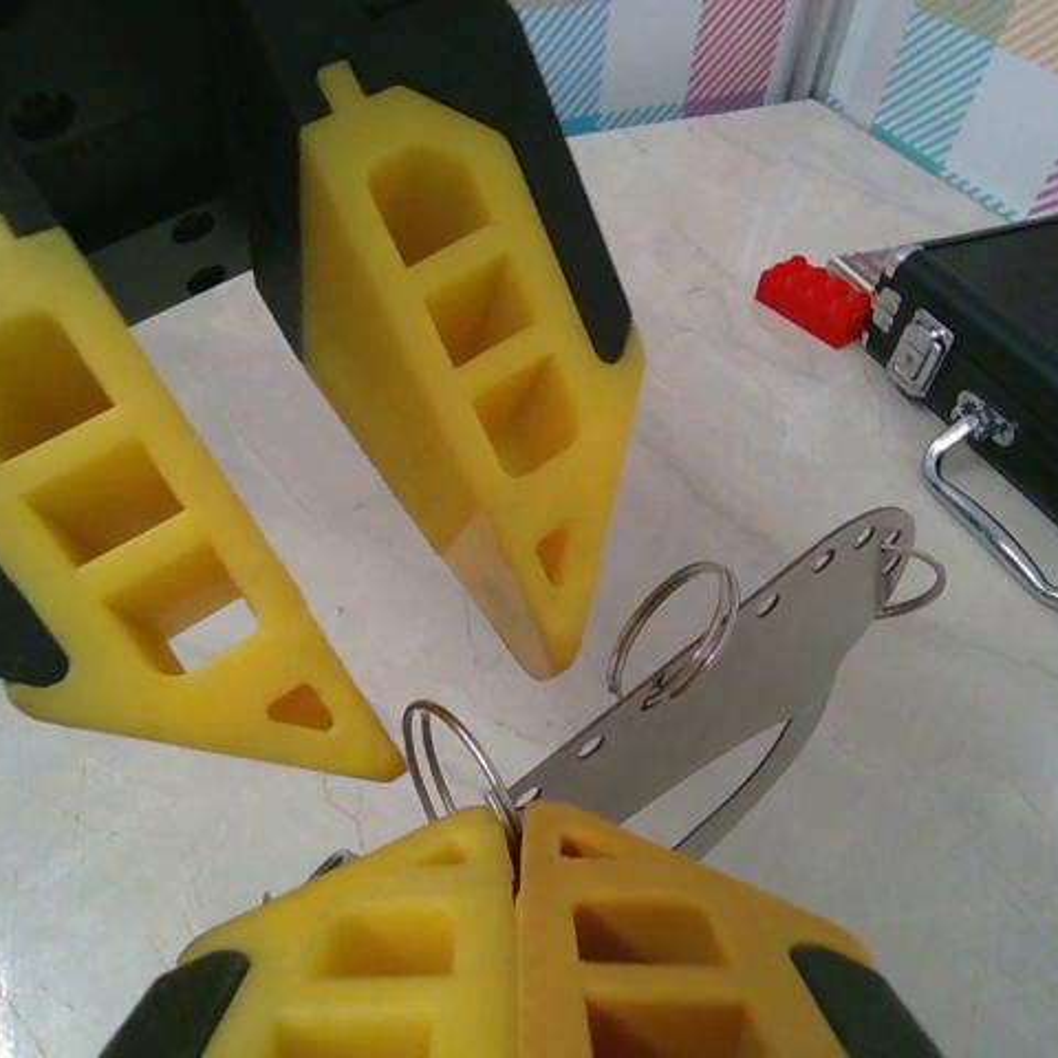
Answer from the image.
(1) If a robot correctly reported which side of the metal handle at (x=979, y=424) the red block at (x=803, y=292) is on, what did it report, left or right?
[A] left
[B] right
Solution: A
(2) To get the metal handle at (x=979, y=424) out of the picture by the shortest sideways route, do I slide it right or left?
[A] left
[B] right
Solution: B
